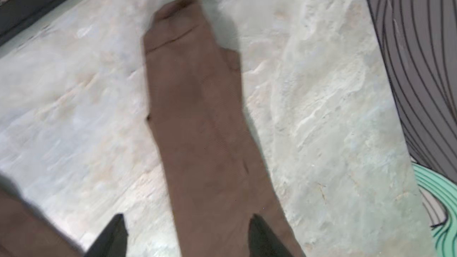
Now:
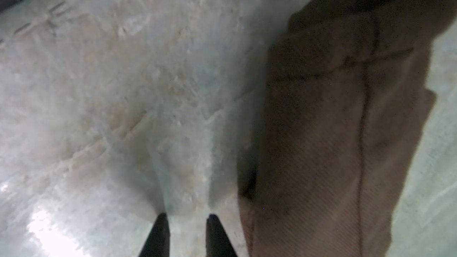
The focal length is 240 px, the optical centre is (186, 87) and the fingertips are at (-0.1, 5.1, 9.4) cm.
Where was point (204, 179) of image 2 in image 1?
[133, 111]
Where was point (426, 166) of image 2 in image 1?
[283, 102]
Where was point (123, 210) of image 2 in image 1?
[88, 130]
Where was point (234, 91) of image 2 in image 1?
[140, 61]
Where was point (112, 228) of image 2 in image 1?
[84, 140]
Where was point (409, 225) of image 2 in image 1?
[288, 146]
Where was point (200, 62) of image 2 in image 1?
[119, 47]
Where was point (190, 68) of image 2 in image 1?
[114, 51]
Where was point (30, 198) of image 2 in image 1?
[38, 122]
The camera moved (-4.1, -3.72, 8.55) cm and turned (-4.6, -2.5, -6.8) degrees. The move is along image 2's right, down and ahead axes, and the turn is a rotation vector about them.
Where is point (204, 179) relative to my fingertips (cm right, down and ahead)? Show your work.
Same point in image 1: (133, 111)
Lens distortion: small
With the camera's turn undone = (133, 111) rotated by (4.6, 2.5, 6.8) degrees = (143, 86)
Parallax in y = 86 − 179 = -93 px
Pixels from centre = 86 − 87 = -1 px
Depth = (focal length × move down − pixels from centre × move ahead) / parallax = (240 × (-3.72) − (-1) × 8.55) / (-93) = (-892.8 − (-8.55)) / (-93) = -884.25 / (-93) = 9.5 cm
Right of the camera ≈ 0.7 cm
Down from the camera ≈ 3.4 cm
Offset = (right, down, depth) − fingertips = (0.7, 3.4, 9.5) − (-0.1, 5.1, 9.4) = (0.8, -1.7, 0.1) cm
Would the fingertips close on that exact spot? maybe
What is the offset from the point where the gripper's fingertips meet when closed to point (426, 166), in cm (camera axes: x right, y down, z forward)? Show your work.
Same point in image 1: (283, 102)
Lens distortion: small
With the camera's turn undone = (283, 102) rotated by (4.6, 2.5, 6.8) degrees = (294, 95)
Parallax in x = 294 − 426 = -132 px
Pixels from centre = 294 − 186 = 108 px
Depth = (focal length × move right − pixels from centre × move ahead) / parallax = (240 × (-4.1) − 108 × 8.55) / (-132) = (-984 − 923.4) / (-132) = -1907.4 / (-132) = 14.5 cm
Right of the camera ≈ 14.6 cm
Down from the camera ≈ 4.4 cm
Offset = (right, down, depth) − fingertips = (14.6, 4.4, 14.5) − (-0.1, 5.1, 9.4) = (14.7, -0.7, 5.1) cm
Would the fingertips close on that exact spot? no
